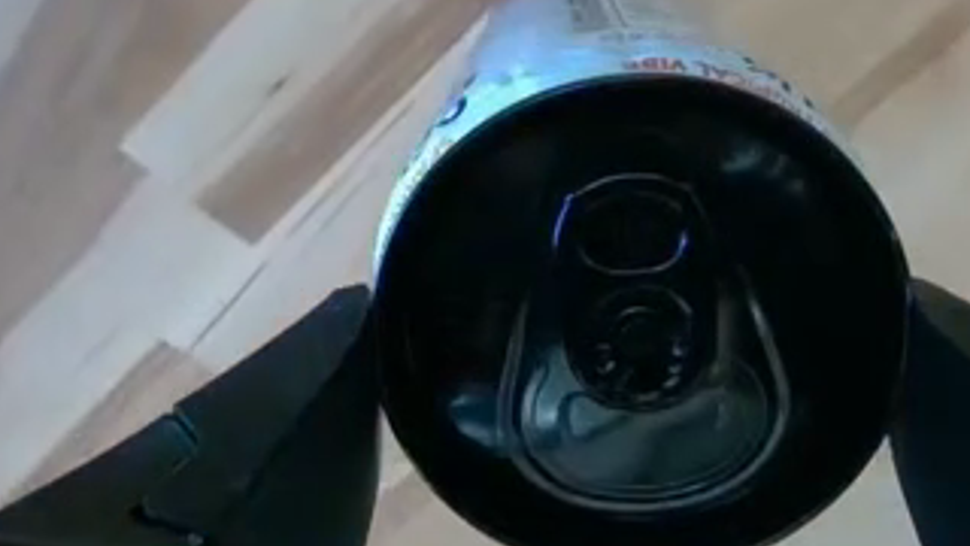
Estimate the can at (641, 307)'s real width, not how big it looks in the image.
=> About 5cm.
